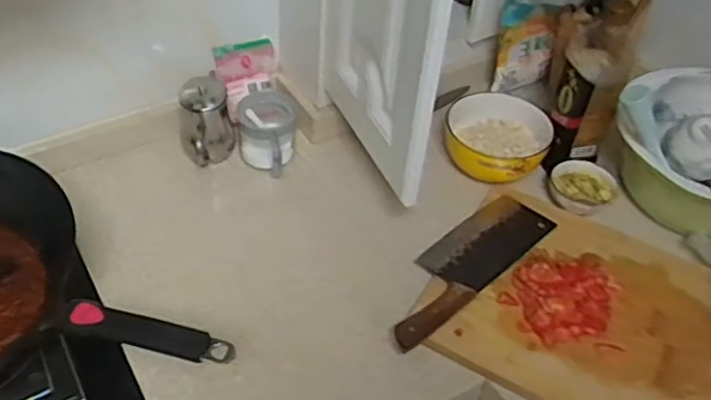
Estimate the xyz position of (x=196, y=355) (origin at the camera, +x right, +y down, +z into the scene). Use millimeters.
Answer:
(-141, 137, 605)

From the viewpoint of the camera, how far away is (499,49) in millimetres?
1173

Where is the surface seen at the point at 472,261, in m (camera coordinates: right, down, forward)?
(0.152, 0.082, 0.937)

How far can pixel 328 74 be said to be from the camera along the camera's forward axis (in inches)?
40.31

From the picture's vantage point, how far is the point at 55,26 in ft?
3.136

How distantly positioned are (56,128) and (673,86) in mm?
911

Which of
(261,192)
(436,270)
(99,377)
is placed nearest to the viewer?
(99,377)

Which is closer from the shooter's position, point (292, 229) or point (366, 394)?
point (366, 394)

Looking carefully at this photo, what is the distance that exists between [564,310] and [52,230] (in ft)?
1.987

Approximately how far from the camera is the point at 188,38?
40.48 inches

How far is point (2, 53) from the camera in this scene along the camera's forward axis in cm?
96.0

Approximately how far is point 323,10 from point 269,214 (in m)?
0.299

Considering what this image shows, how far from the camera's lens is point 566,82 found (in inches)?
39.97

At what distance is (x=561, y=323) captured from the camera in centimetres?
85.6

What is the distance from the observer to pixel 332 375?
82.9 centimetres

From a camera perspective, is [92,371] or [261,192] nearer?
[92,371]

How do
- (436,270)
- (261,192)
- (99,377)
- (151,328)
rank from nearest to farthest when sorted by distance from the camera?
(151,328)
(99,377)
(436,270)
(261,192)

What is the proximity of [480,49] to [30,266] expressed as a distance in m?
0.786

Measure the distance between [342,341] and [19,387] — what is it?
1.245ft

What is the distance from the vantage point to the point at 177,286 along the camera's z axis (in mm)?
886

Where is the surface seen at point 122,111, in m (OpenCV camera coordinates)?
(-0.358, -0.135, 1.044)

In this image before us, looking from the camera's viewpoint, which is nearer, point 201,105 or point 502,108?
point 201,105

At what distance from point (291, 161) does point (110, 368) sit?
1.414ft
